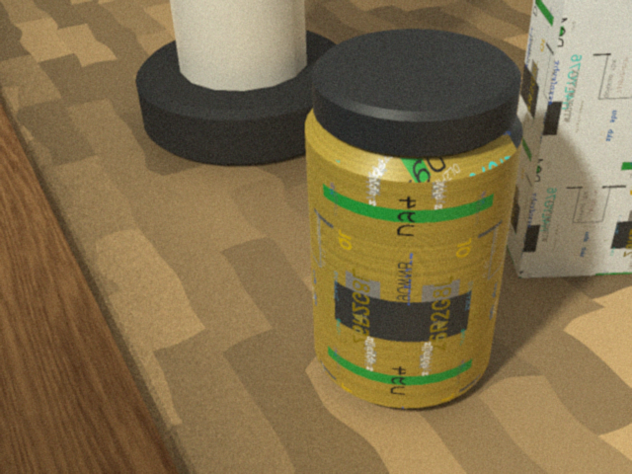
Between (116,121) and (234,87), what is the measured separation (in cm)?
9.4

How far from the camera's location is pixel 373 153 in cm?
22.1

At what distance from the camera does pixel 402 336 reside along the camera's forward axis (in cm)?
25.4

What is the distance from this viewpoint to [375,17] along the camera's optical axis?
0.60m

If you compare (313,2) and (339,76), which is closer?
(339,76)

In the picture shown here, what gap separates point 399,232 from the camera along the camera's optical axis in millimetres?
228

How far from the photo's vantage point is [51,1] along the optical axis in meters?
0.65

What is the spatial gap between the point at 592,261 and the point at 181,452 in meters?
0.19

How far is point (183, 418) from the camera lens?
28.2 centimetres

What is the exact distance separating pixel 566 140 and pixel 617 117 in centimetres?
2.0

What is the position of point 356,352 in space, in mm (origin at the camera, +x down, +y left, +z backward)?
(40, -14, -266)

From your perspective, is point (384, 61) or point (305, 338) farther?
point (305, 338)

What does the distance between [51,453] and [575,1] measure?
3.216 feet

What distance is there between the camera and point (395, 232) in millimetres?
229

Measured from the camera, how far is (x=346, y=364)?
0.898 feet

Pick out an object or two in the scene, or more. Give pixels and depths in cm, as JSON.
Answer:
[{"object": "jar", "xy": [410, 210], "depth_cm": 22.3}]

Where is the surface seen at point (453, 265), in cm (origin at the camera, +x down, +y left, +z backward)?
(0.9, -4.3, -23.7)

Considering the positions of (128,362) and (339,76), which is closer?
(339,76)
